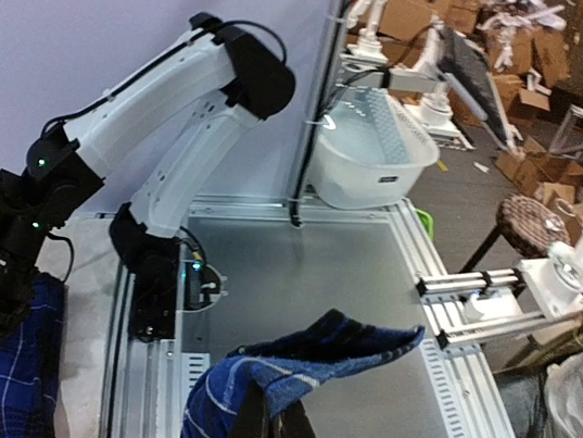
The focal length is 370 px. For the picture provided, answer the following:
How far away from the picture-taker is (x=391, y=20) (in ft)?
9.19

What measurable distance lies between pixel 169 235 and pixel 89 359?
0.709 feet

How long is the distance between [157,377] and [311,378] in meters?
0.44

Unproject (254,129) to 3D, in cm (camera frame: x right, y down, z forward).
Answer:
(-6.4, -15.5, 62.9)

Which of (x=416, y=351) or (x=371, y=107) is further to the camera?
(x=371, y=107)

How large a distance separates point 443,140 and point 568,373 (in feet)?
2.73

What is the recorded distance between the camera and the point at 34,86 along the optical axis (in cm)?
48.7

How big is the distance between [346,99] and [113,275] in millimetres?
703

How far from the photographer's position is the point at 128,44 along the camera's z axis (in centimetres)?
48.1

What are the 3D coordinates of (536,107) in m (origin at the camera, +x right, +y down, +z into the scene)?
(2.862, -1.247, 3.512)

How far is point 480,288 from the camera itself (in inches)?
26.38

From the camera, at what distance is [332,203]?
0.76m

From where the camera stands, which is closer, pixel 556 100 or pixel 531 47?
pixel 531 47

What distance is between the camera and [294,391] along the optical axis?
7.9cm

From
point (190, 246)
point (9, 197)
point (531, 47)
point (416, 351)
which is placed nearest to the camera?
point (9, 197)

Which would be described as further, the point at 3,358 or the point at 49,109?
the point at 49,109

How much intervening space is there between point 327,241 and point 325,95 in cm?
27.2

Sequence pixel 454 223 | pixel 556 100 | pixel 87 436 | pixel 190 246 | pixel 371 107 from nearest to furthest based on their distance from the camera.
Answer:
pixel 87 436 → pixel 190 246 → pixel 371 107 → pixel 454 223 → pixel 556 100

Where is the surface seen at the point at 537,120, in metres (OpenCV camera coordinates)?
(2.970, -1.135, 3.657)

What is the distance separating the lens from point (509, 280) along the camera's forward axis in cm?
68.9

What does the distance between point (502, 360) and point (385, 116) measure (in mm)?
837

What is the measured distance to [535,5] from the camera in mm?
3044

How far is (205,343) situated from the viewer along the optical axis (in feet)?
1.64
